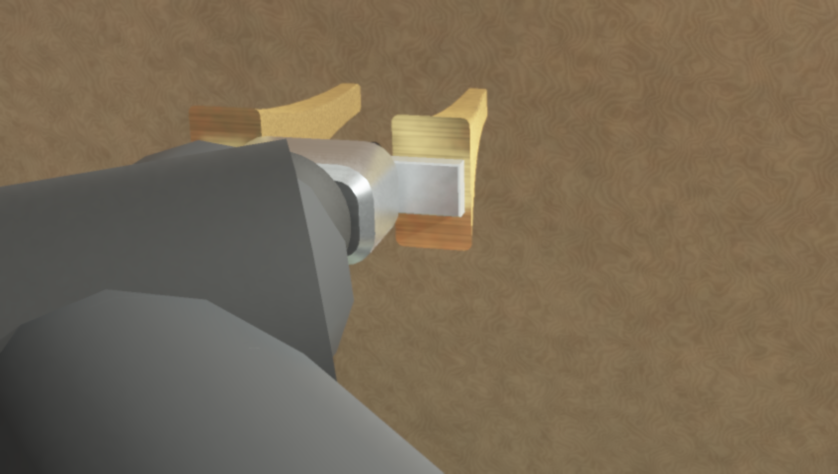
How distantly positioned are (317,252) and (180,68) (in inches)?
15.69

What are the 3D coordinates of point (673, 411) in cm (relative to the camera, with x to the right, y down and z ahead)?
(13.6, 9.3, 72.1)

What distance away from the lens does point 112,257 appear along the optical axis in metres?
0.248

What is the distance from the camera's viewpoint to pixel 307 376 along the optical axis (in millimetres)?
222

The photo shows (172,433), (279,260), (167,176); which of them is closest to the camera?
(172,433)

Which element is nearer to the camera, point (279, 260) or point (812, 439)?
point (279, 260)

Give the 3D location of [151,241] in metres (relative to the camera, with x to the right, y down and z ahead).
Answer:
(-0.050, 0.001, 0.251)

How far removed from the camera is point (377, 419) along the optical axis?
21.7 centimetres

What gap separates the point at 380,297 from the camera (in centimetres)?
76.4

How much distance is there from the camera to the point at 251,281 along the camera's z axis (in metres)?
0.246

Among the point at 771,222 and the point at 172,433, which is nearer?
the point at 172,433

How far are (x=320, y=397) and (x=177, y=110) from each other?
20.95 inches

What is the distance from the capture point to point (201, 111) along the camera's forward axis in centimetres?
42.4

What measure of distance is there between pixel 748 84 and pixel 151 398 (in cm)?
38.9

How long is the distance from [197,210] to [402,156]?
16.1cm

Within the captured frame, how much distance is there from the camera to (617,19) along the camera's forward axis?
54.9 cm

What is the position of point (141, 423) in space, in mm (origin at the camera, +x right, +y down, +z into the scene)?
(-41, 28, 201)

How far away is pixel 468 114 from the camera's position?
456 millimetres

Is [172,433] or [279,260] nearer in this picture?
[172,433]

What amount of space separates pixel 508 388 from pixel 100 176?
0.525 metres

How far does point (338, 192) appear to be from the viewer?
374 mm

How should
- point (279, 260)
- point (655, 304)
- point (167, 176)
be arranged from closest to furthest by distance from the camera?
point (279, 260)
point (167, 176)
point (655, 304)

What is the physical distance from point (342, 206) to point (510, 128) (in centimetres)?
25.9
